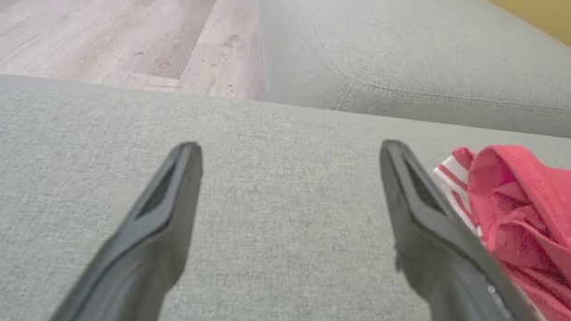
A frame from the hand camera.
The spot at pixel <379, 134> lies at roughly 367 mm from the camera.
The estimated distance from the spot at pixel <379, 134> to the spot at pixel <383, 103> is 205 mm.
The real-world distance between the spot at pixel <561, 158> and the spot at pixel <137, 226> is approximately 399 mm.
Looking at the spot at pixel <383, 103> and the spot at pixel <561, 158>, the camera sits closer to the spot at pixel <561, 158>.
